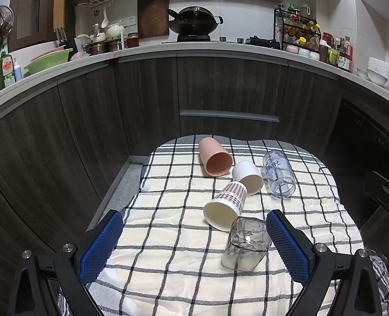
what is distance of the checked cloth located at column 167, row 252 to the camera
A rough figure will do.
28 centimeters or so.

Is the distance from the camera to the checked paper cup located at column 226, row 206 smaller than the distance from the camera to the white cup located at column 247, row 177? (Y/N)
Y

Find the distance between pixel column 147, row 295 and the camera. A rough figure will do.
Roughly 21 centimeters.

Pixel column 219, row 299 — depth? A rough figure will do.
Approximately 21 centimeters.

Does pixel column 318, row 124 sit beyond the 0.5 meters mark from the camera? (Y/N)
Y

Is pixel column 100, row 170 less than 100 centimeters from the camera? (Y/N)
Y

